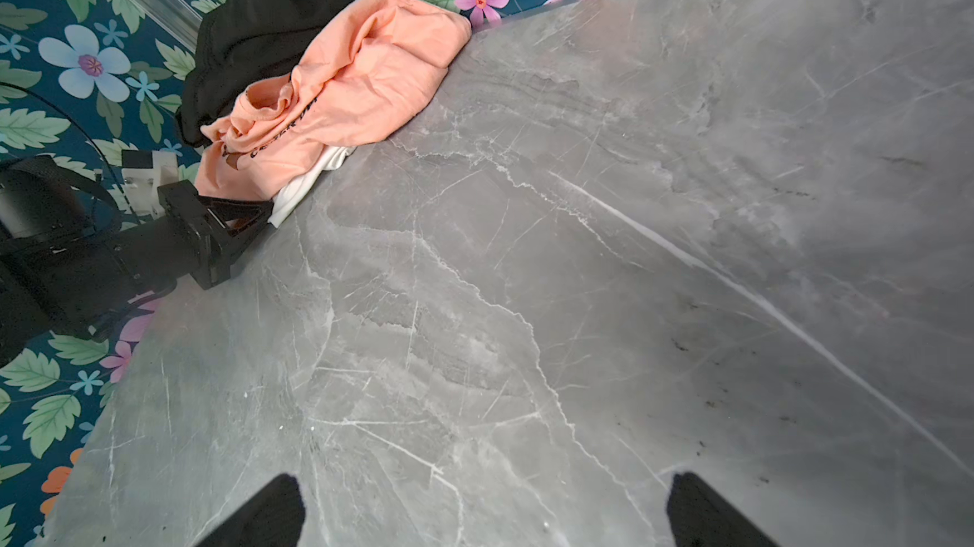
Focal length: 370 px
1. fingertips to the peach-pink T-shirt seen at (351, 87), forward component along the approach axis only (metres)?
0.375 metres
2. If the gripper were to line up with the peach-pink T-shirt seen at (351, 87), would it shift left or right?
left
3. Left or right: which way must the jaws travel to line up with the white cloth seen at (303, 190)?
left
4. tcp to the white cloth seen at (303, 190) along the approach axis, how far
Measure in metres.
0.352 metres
